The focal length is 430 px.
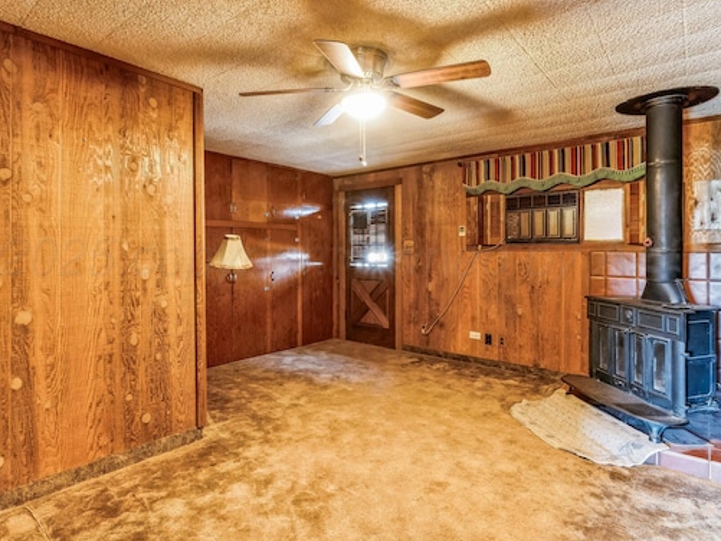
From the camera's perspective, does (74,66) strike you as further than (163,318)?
No

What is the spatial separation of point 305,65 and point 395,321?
3.96 m

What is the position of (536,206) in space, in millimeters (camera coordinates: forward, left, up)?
(4801, -1906, 708)

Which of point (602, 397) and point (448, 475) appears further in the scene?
point (602, 397)

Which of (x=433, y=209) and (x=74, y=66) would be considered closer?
(x=74, y=66)

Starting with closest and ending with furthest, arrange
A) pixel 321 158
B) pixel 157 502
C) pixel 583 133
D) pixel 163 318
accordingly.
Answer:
pixel 157 502 < pixel 163 318 < pixel 583 133 < pixel 321 158

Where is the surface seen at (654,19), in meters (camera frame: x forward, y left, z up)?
(2.21, -1.46, 1.26)

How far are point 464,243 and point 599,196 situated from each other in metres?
1.48

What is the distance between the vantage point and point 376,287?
6.15 m

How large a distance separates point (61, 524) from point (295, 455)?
4.23 feet

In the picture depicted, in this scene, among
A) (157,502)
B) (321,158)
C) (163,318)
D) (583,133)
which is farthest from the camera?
(321,158)

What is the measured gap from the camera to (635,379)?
3.48m

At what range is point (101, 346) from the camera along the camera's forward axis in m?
2.45

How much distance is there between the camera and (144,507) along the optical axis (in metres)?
2.17

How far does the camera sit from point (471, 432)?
3210 millimetres

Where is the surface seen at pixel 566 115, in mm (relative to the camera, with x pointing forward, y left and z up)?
(3729, -1737, 1320)

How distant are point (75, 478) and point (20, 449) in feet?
1.17

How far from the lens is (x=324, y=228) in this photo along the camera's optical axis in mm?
6389

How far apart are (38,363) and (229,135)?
2.76 meters

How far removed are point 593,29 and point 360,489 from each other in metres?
2.77

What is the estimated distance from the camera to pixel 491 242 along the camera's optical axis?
5123mm

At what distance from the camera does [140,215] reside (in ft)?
8.60

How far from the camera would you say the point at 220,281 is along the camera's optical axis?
4980 millimetres
